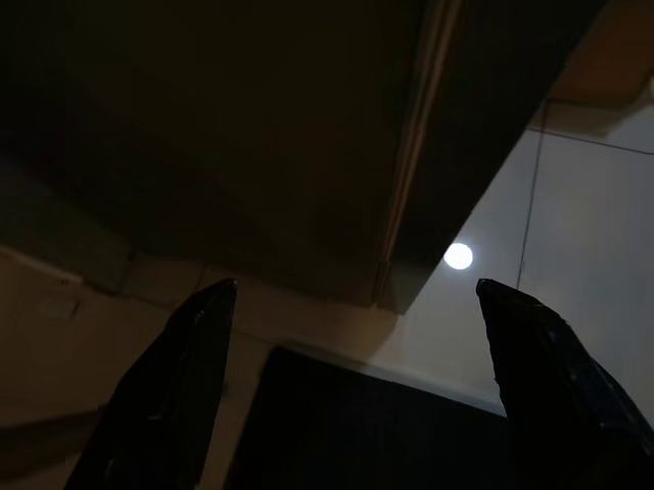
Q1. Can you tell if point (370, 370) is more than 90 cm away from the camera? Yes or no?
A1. No.

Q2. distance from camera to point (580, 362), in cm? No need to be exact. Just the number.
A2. 7

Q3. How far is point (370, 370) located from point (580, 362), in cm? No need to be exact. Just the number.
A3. 67

